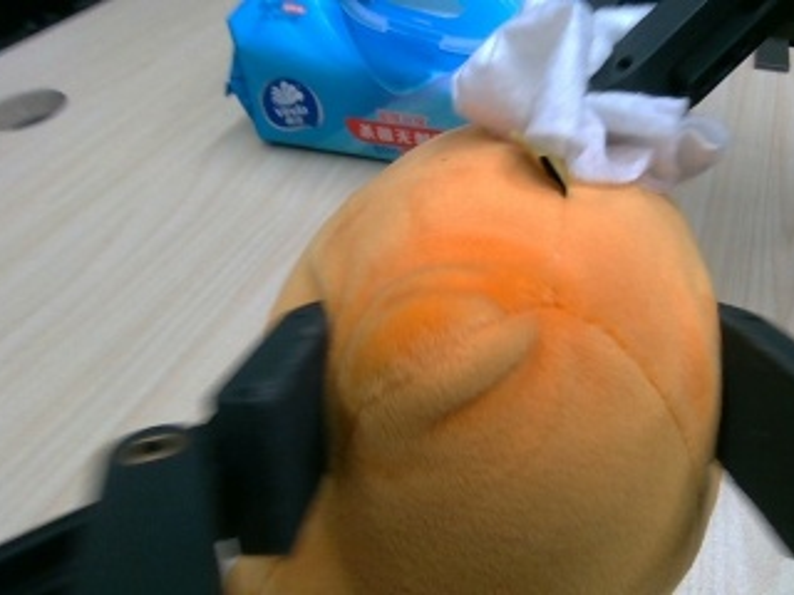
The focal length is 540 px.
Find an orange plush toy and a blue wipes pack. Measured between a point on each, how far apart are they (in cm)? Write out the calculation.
Orange plush toy: pixel (514, 293), depth ≈ 6.9 cm
Blue wipes pack: pixel (346, 63), depth ≈ 24.9 cm
Offset in the image plane ≈ 12.5 cm
Depth offset = 24.9 - 6.9 = 18.0 cm
Distance = √(offset in the image plane² + depth offset²) = √(12.5² + 18.0²) = 21.9 cm
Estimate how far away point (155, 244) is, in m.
0.255
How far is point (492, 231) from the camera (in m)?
0.072
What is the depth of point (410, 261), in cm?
7.4
